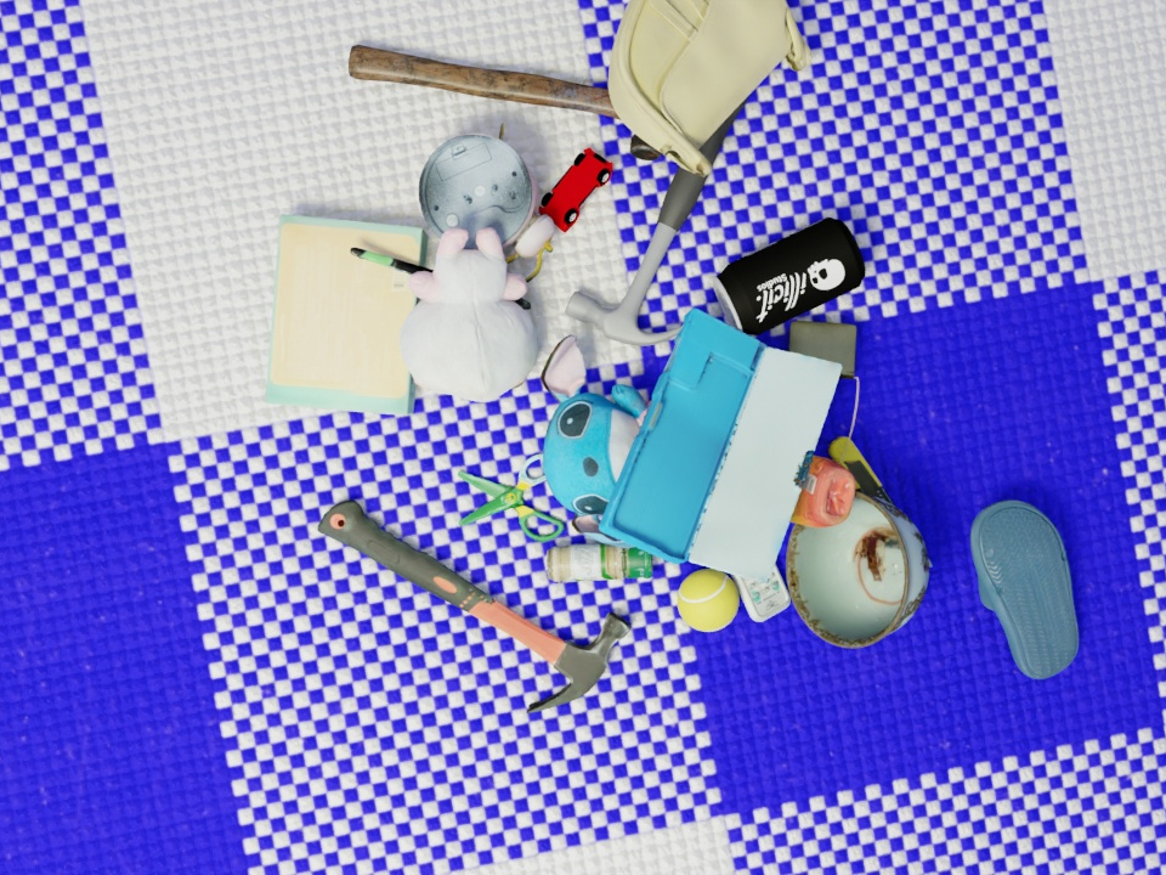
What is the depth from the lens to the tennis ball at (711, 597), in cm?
116.7
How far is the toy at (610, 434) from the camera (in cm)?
114.4
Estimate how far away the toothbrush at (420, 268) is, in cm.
113.5
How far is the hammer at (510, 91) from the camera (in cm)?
115.9
